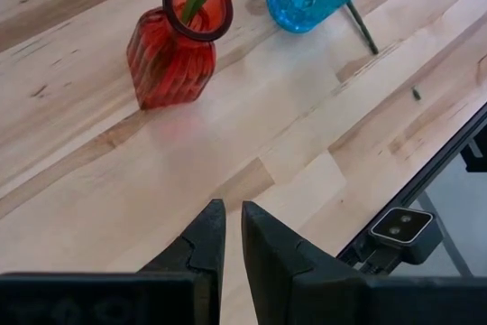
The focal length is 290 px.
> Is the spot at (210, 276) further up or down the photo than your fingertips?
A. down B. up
A
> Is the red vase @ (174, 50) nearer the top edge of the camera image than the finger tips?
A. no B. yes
B
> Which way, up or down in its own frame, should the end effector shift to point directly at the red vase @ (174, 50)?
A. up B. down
A
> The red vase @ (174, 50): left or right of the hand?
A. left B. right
A
